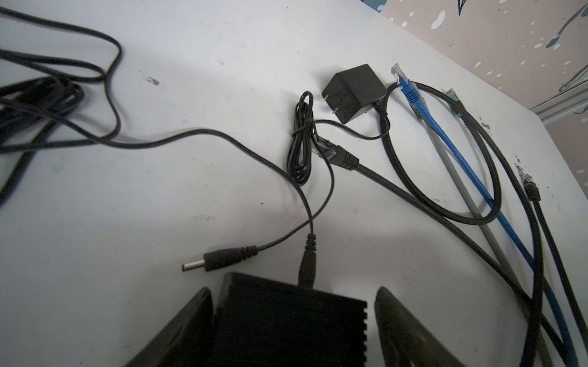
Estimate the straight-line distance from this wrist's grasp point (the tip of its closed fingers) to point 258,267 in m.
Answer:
0.026

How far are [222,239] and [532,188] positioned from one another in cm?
45.7

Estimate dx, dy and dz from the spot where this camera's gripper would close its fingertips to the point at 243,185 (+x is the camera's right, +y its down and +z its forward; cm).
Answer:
(-3.0, -4.7, 3.2)

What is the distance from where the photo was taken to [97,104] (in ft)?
0.358

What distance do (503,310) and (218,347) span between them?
0.252m

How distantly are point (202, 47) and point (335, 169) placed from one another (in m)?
0.131

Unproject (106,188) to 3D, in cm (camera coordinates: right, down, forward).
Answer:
(-8.8, 0.4, 9.8)

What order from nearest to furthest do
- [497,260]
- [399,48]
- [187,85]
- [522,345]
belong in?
[187,85]
[522,345]
[497,260]
[399,48]

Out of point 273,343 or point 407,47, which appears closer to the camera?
point 273,343

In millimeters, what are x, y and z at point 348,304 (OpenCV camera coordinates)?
(25, 53, 94)

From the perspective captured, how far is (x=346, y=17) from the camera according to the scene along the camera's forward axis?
27.2cm

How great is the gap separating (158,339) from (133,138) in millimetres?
92

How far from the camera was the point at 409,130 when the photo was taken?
0.772 ft

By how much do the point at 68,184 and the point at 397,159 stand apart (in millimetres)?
225

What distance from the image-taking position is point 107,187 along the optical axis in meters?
0.098

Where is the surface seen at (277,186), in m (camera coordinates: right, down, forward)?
(-0.010, 0.004, 0.136)

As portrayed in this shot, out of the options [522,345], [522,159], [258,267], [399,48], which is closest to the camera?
[258,267]

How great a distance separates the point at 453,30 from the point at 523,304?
0.441 meters

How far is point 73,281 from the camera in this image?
0.269 ft

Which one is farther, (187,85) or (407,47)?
(407,47)

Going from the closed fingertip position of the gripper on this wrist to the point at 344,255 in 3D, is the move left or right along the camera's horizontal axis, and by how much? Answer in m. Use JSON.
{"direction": "right", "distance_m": 0.036}

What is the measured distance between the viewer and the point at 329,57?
220 millimetres

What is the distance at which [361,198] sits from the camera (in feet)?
0.540

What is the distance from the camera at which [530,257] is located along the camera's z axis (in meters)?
0.226

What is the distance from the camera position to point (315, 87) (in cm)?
19.2

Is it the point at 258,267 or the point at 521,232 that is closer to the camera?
the point at 258,267

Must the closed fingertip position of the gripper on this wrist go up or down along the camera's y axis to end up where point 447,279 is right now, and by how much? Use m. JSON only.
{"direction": "down", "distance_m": 0.027}
